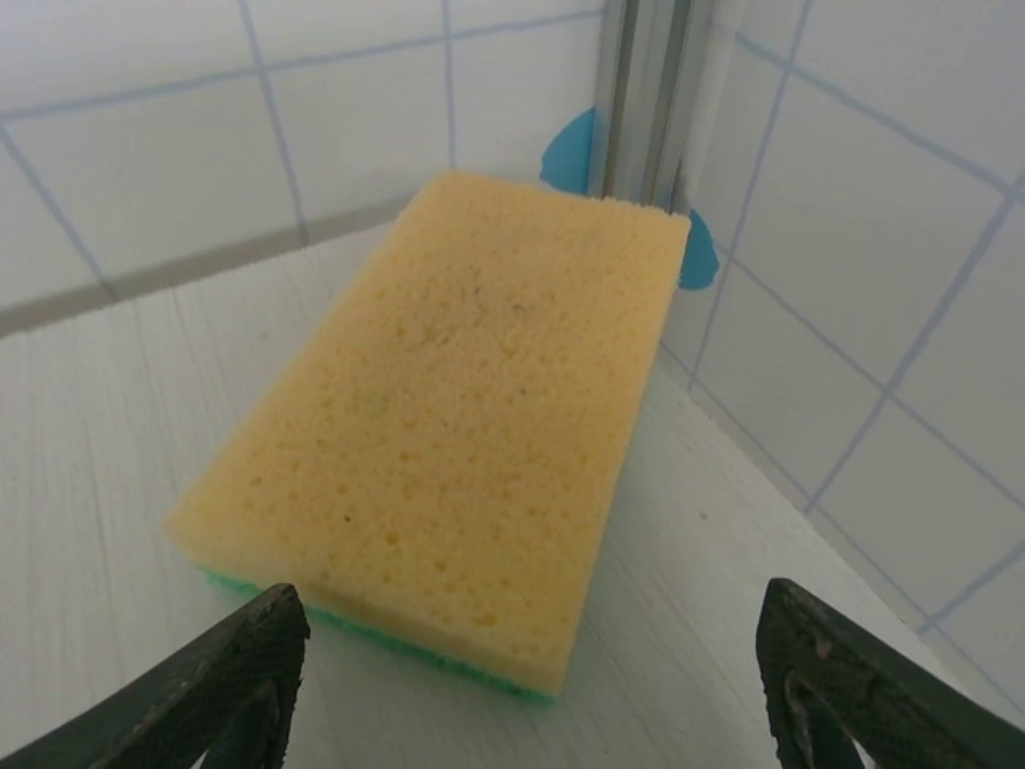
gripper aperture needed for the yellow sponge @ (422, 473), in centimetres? 6.7 centimetres
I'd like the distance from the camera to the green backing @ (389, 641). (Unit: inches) 4.2 inches
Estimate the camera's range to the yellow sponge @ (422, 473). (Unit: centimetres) 10.9 centimetres
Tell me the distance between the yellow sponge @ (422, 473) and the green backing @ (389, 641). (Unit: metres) 0.029 metres
